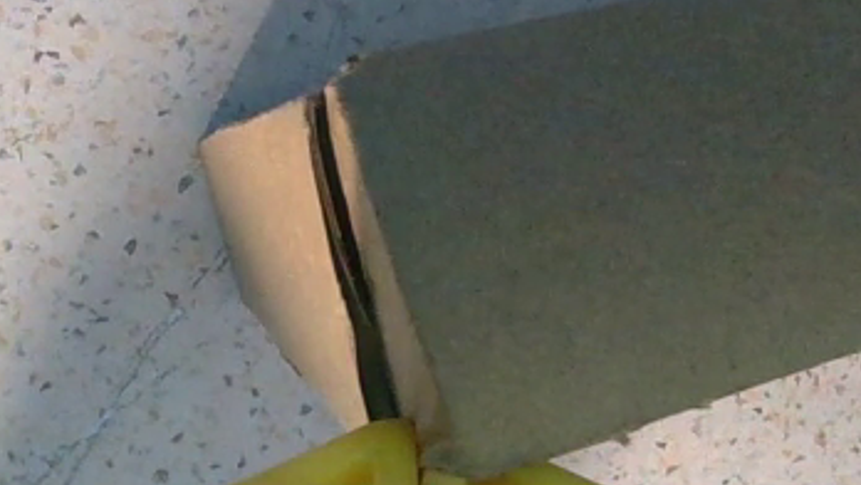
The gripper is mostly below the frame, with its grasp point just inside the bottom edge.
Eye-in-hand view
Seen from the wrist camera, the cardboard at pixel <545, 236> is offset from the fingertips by 11 millimeters right.
